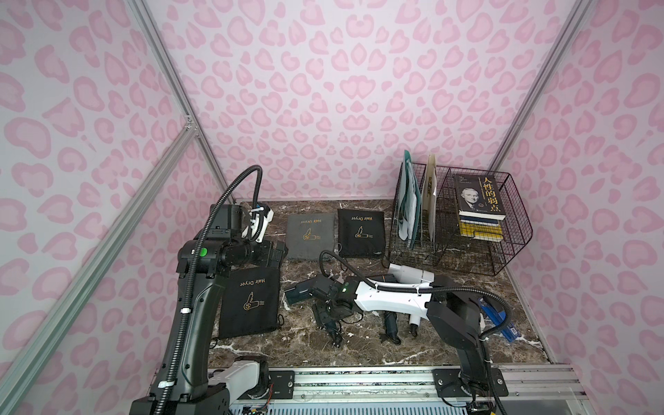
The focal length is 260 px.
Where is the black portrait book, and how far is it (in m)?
(479, 196), 0.933 m
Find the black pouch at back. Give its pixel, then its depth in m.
(360, 232), 1.105 m
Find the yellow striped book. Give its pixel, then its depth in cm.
(468, 224), 98.4 cm
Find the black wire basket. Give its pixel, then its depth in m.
(485, 210), 0.883 m
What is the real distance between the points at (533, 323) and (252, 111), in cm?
126.1
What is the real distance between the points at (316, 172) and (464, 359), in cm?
87.8
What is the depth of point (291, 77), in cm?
86.8
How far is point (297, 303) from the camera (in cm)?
91.5
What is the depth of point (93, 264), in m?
0.56
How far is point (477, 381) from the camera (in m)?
0.63
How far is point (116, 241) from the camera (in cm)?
61.1
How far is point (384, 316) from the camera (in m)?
0.85
